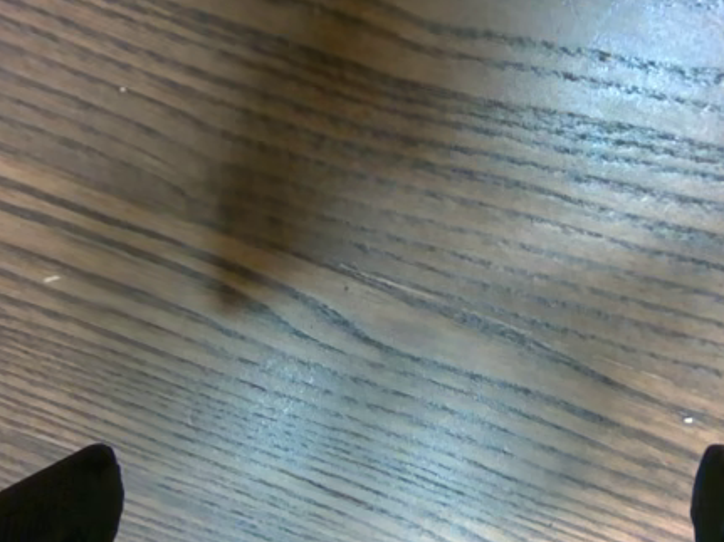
Query: what depth is the point at column 331, row 93 at
Round it. Say it as you would aloud.
Result: Four inches
Query: what depth is the point at column 565, row 306 at
Round it. Say it as you would aloud.
Result: Four inches
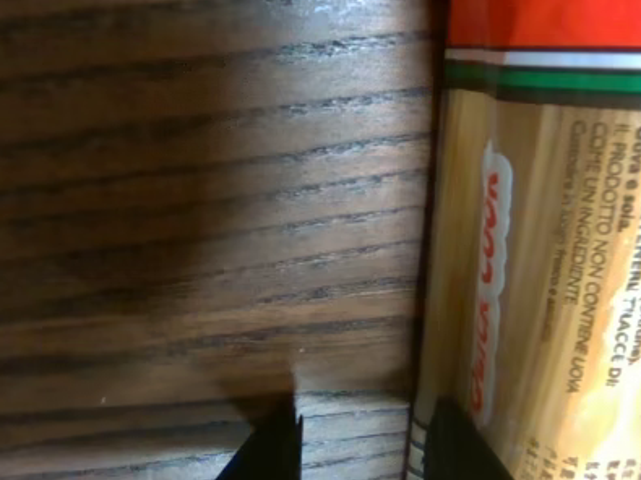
Query: what depth is the point at column 229, row 282 at
Round it. Say it as you would aloud.
Result: Three inches
Query: what depth is the point at column 464, row 271 at
Round it. Say it as you would aloud.
Result: Three inches
